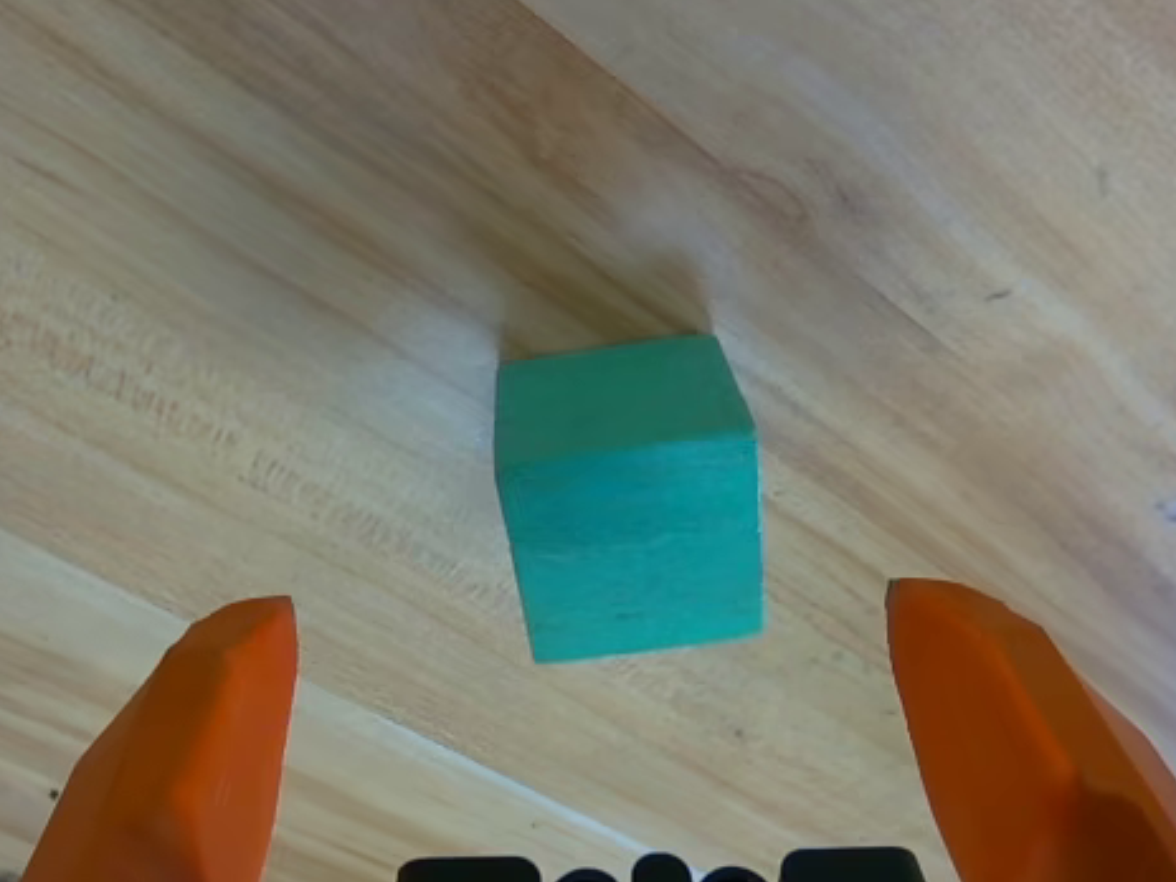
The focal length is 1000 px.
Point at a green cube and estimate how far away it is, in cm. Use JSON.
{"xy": [629, 498], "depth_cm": 15.5}
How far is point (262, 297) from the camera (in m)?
0.18
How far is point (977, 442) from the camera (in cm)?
19.6
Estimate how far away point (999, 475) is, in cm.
20.0
